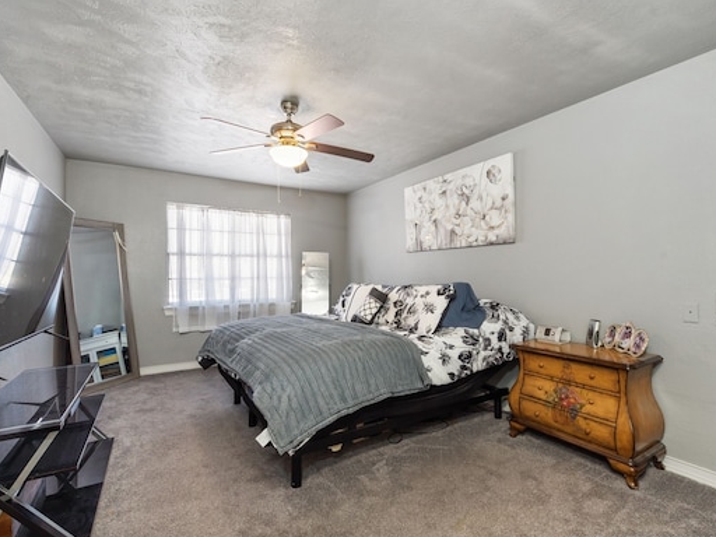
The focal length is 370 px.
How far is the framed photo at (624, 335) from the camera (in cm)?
238.3
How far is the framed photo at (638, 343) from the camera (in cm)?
229.5
